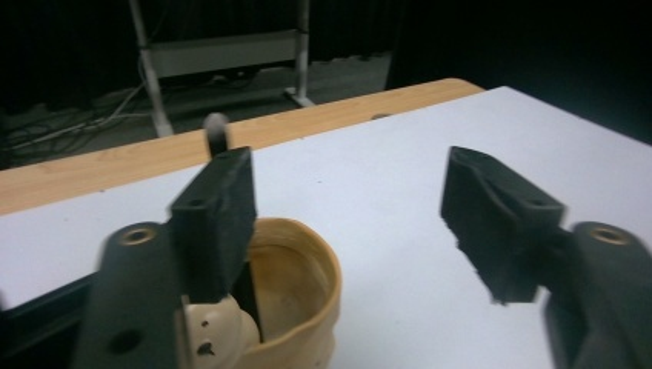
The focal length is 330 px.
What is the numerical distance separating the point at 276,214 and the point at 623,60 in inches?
31.96

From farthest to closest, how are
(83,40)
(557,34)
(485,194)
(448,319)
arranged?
(83,40) → (557,34) → (448,319) → (485,194)

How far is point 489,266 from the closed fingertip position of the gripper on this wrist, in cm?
4.6

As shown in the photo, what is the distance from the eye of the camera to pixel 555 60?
82.4 cm

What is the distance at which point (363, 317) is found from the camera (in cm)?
21.4

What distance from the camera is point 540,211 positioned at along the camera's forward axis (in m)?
0.071

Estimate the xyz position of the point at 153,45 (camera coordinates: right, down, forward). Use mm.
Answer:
(-746, -601, 1428)

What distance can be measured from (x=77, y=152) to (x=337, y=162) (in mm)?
1577

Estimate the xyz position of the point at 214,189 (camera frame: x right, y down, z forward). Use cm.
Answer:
(-2.6, 0.1, 7.9)

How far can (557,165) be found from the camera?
383mm

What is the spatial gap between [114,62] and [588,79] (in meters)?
1.993

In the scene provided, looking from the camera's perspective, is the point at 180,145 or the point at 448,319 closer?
the point at 448,319

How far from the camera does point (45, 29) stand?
147.8 centimetres

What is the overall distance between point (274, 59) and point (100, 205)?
1657mm

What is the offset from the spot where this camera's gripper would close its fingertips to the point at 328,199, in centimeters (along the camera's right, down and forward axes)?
(-0.8, 1.1, 19.0)

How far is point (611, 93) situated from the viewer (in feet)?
2.304

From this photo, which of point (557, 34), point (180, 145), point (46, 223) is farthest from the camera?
point (557, 34)

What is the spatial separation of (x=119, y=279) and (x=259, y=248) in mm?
118

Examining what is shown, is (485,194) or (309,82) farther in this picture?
(309,82)

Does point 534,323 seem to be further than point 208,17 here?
No

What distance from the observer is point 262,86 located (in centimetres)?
209.6

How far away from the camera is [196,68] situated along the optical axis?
158.5cm

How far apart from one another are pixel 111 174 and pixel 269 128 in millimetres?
183

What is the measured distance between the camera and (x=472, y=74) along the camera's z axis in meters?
1.109

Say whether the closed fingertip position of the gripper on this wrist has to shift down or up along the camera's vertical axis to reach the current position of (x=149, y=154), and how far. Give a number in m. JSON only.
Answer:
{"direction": "up", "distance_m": 0.035}

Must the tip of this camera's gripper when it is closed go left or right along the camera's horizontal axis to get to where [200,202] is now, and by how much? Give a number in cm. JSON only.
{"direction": "left", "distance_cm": 3.8}

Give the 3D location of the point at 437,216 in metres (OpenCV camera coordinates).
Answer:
(0.099, 0.028, 0.298)
